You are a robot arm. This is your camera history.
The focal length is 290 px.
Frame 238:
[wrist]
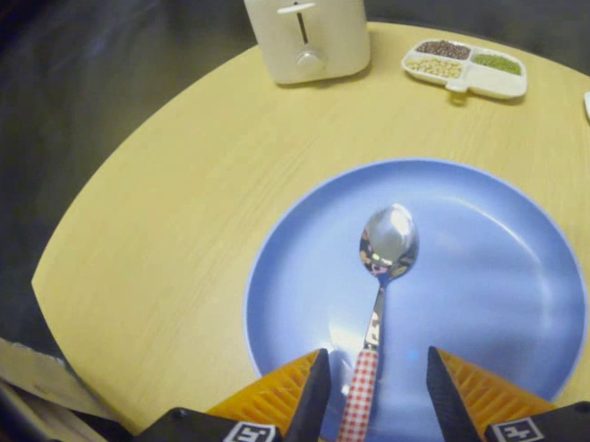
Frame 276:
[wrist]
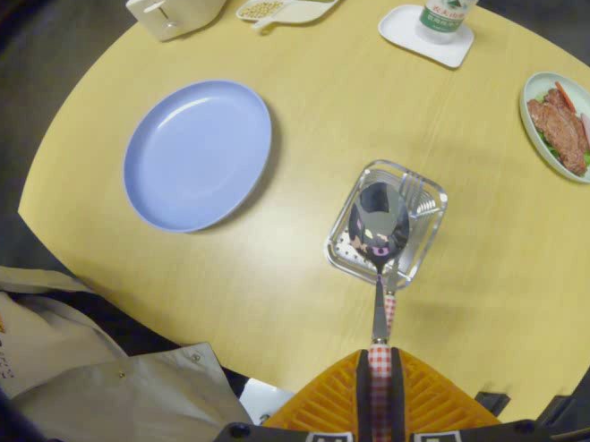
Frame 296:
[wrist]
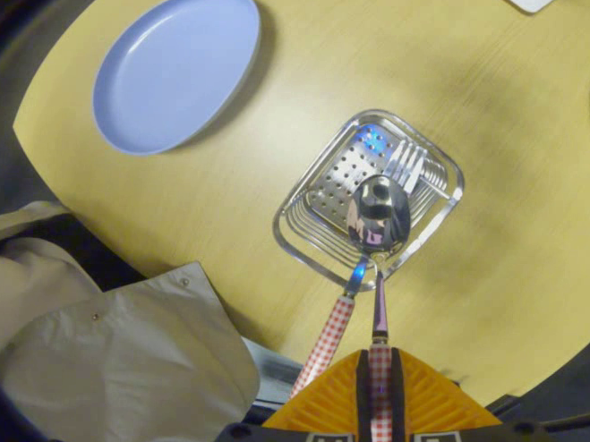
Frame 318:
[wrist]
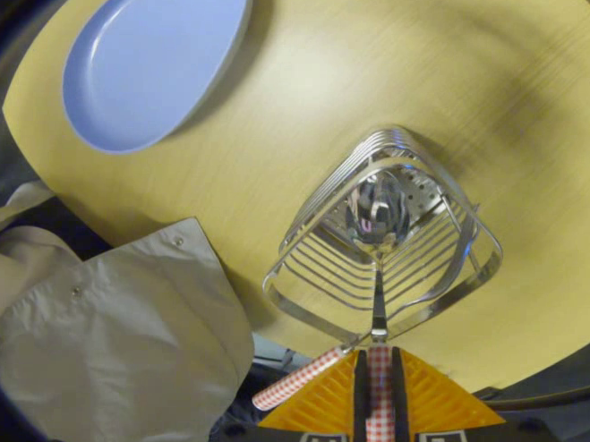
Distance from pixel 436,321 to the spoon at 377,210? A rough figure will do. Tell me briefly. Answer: Roughly 20 cm.
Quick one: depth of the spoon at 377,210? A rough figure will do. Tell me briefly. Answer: Estimated at 16 cm.
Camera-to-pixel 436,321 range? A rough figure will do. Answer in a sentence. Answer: The depth is 27 cm.
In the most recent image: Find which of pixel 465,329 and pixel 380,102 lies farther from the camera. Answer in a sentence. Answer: Pixel 465,329 is farther.
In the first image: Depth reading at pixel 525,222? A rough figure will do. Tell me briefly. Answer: About 15 cm.
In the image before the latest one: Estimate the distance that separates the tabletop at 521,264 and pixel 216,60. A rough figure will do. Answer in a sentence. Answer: My estimate is 39 cm.
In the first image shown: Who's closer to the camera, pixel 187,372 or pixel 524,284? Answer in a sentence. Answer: Pixel 524,284 is closer.
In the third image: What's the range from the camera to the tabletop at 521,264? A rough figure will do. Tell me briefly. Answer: Roughly 23 cm from the viewpoint.
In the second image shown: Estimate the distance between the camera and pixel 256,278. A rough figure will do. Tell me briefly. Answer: About 34 cm.
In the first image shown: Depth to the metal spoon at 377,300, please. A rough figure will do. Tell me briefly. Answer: Looks like 16 cm.
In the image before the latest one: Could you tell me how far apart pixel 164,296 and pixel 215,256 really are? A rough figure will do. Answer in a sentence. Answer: It's about 8 cm.
